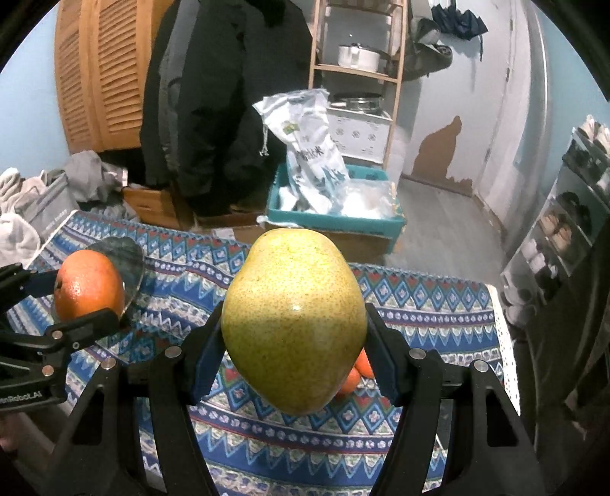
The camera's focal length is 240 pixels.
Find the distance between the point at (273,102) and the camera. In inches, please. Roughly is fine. 19 inches
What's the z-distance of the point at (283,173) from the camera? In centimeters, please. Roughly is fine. 68 centimeters
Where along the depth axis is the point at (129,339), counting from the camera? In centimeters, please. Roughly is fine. 28 centimeters
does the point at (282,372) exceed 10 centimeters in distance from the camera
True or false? False
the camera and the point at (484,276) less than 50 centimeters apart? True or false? False
